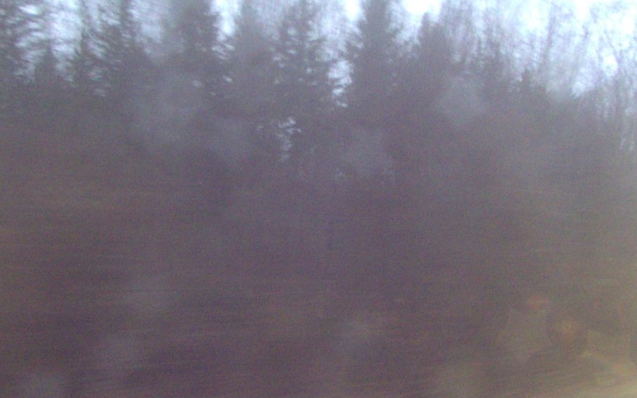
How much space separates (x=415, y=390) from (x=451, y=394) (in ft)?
5.12

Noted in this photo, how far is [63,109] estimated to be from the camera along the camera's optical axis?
7.88 m

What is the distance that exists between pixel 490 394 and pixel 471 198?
12.7 feet

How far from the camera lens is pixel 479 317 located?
39.4 feet

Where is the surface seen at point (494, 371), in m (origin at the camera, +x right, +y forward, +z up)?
(3.15, 12.43, -3.00)

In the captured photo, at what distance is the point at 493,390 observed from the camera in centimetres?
1255

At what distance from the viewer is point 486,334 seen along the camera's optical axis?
40.8 ft

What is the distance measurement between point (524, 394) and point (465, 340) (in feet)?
6.22

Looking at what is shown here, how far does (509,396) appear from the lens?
38.9 feet

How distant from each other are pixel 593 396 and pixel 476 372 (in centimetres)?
241

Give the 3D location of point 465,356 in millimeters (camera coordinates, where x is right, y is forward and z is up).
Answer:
(2875, 13608, -3008)

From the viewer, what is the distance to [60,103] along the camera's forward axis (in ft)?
24.8

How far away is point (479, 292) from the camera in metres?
12.2

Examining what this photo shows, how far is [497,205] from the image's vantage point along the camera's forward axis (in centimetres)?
1372

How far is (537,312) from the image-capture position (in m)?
13.0

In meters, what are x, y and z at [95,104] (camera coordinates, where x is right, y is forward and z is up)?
(-2.23, 6.86, 0.90)

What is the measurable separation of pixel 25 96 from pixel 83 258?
7.24ft
